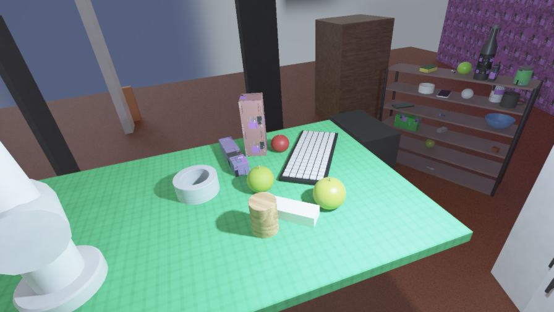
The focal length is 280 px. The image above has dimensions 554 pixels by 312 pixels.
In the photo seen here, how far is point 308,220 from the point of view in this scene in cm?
63.2

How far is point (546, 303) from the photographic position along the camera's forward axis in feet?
3.378

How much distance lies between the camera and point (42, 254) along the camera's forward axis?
447mm

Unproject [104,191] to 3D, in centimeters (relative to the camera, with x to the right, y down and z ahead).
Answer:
(-49.1, 10.1, 80.9)

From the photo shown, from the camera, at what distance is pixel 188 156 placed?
0.950m

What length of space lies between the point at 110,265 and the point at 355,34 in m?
2.468

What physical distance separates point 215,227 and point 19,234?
340mm

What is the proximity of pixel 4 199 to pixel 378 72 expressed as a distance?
278.8 centimetres

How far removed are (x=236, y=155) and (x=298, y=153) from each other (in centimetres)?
19.1

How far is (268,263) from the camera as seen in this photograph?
564 mm

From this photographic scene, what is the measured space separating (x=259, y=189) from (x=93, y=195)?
18.74 inches

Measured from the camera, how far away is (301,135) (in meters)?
0.986

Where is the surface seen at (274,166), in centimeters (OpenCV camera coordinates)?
(-0.8, 3.3, 86.1)

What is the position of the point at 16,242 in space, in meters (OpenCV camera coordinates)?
(-0.383, 0.127, 0.418)

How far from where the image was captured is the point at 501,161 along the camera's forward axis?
2256 mm

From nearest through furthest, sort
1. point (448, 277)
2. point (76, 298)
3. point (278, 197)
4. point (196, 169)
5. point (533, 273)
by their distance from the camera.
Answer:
point (76, 298) → point (278, 197) → point (196, 169) → point (533, 273) → point (448, 277)

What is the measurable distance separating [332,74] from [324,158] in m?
2.053

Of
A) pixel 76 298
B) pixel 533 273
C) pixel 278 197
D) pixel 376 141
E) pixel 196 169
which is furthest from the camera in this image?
pixel 376 141

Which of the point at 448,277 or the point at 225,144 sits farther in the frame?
the point at 448,277

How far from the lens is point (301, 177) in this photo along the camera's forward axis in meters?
0.776

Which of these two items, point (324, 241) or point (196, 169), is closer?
point (324, 241)

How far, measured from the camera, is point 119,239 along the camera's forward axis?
0.646 meters
